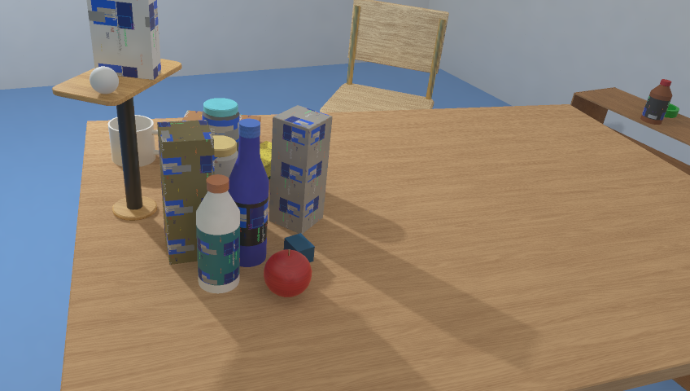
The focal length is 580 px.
* **lens-to-block at (300, 245) distance:** 0.915 m
* **real distance the block at (300, 245) to the bottle at (251, 195):** 0.130 m
* **range to the box at (299, 168):** 0.935 m
* **depth to the bottle at (251, 195):** 0.836 m
